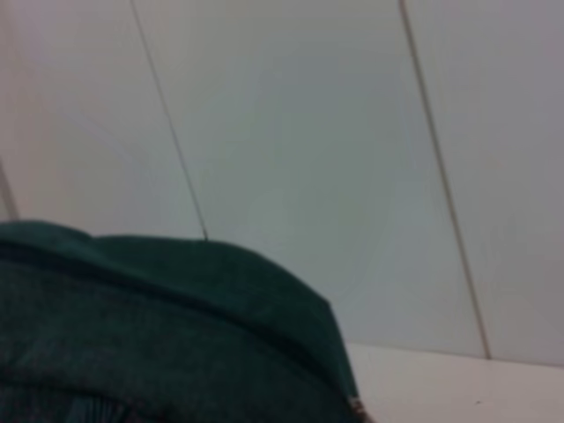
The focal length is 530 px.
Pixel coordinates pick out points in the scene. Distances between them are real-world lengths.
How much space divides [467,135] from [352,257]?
0.579 feet

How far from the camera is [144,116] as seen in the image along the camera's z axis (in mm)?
706

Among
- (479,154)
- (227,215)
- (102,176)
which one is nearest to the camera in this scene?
(479,154)

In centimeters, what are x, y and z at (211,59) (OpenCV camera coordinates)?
(-8.3, -16.9, 58.8)

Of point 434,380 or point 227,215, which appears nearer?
point 434,380

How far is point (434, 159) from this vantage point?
1.447ft

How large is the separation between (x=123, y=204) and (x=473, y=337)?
1.795 feet

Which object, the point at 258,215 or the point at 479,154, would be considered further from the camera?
the point at 258,215

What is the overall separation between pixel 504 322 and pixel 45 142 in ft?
2.62

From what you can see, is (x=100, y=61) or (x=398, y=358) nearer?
(x=398, y=358)

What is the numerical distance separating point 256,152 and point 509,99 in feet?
0.91

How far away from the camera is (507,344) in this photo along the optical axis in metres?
0.45

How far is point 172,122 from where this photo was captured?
670 mm

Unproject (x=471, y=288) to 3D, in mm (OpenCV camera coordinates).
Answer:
(155, 64, 454)

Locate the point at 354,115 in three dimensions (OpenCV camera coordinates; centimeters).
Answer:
(6.1, -8.8, 48.3)

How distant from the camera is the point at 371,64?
455 mm

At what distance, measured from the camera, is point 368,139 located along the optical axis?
1.574 ft

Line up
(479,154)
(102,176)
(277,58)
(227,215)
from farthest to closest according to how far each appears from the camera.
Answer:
(102,176)
(227,215)
(277,58)
(479,154)

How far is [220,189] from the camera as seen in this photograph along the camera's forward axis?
647 mm

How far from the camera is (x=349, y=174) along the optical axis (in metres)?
0.51

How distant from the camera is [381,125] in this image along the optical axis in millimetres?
466

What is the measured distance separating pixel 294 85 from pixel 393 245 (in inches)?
7.13

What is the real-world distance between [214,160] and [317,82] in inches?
7.49
